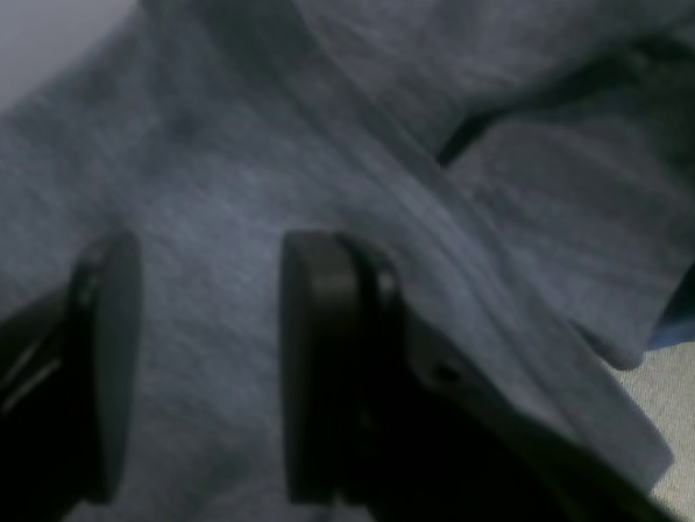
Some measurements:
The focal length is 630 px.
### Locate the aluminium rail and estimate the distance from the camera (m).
No aluminium rail in this image

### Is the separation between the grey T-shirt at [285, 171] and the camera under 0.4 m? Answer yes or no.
Yes

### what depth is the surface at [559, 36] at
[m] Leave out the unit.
0.284

